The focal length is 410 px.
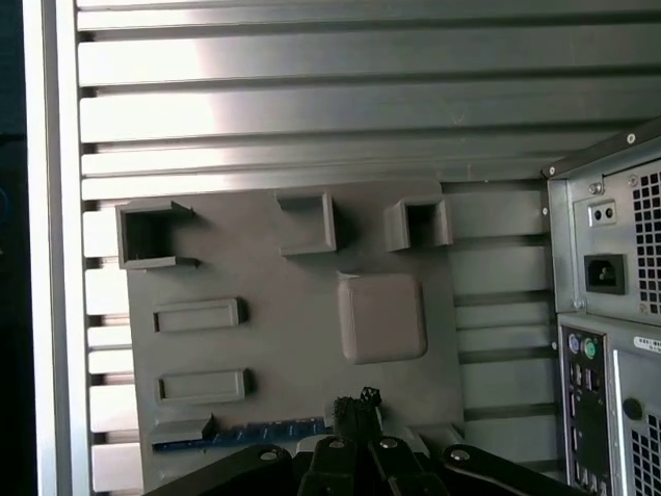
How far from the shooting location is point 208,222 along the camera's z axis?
27.6cm

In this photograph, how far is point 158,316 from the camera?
0.263 metres

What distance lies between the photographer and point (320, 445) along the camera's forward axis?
0.113 meters

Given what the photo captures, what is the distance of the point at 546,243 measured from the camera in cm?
28.9

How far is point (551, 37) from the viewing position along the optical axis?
296 millimetres

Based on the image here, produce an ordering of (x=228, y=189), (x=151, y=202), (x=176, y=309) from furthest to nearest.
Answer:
(x=228, y=189) → (x=176, y=309) → (x=151, y=202)

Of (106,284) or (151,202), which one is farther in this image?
(106,284)

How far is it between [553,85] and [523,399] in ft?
0.732

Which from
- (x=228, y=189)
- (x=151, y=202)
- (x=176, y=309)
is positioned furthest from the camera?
(x=228, y=189)

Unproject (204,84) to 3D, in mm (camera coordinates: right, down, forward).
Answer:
(-89, -115, 289)

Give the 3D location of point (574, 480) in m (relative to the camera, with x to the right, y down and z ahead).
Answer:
(0.159, 0.152, 0.264)

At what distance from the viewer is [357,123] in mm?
289

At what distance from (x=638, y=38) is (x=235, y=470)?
1.234ft

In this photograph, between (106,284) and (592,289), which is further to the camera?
(106,284)

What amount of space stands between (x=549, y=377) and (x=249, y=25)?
1.065 feet

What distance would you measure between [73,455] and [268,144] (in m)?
0.251

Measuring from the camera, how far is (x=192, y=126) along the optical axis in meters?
0.286

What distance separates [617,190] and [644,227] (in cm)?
2.8

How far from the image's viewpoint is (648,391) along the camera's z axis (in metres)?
0.202

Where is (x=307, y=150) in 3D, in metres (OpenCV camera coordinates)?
(-0.016, -0.068, 0.287)

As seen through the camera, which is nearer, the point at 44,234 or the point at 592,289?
the point at 592,289

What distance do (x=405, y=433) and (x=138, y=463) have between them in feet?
0.594

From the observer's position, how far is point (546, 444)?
28.2cm
